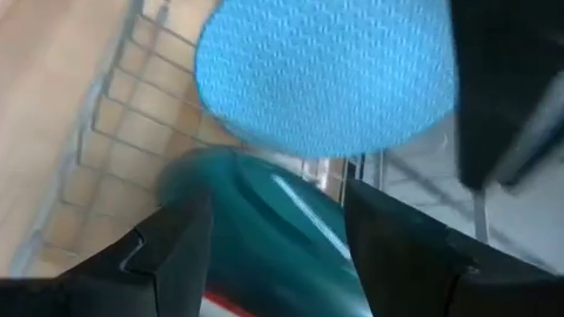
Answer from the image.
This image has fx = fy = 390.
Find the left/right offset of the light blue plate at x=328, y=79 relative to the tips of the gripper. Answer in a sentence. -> The lateral offset of the light blue plate at x=328, y=79 from the gripper fingertips is 4.6 centimeters to the right.
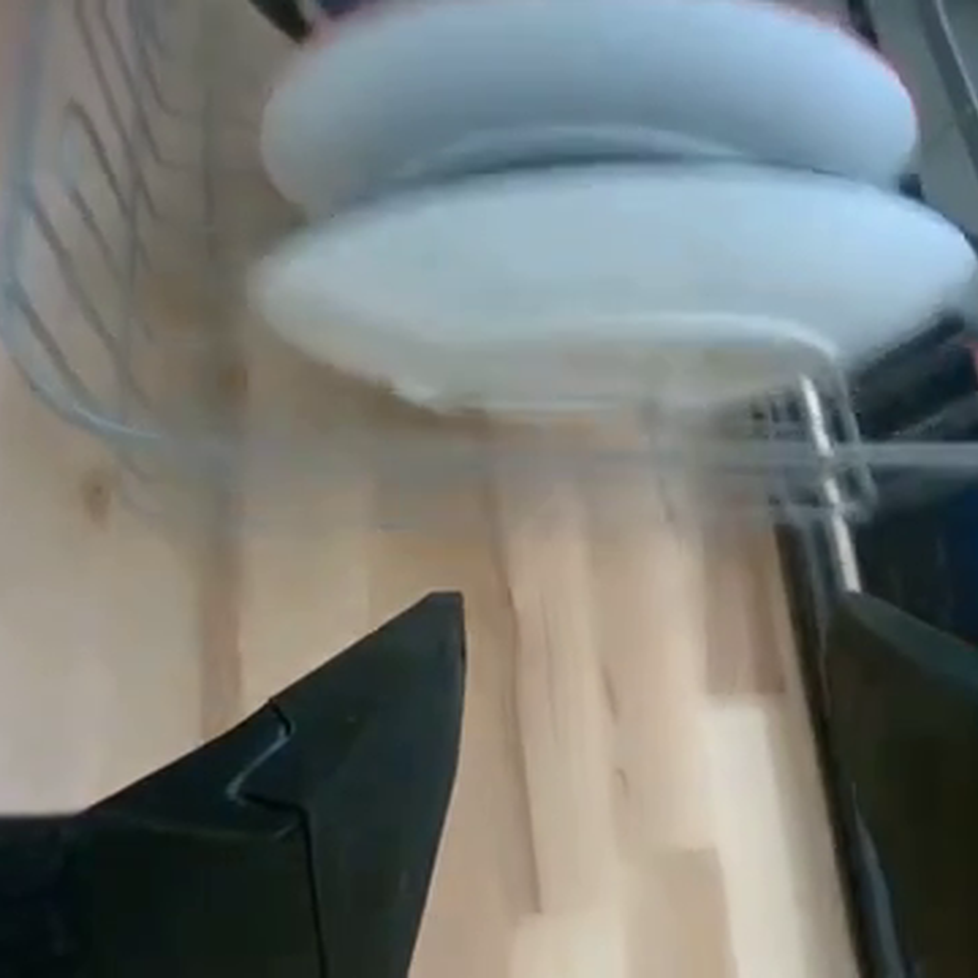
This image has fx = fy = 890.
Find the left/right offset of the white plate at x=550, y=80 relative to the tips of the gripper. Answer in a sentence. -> The lateral offset of the white plate at x=550, y=80 from the gripper fingertips is 2.0 centimeters to the left.
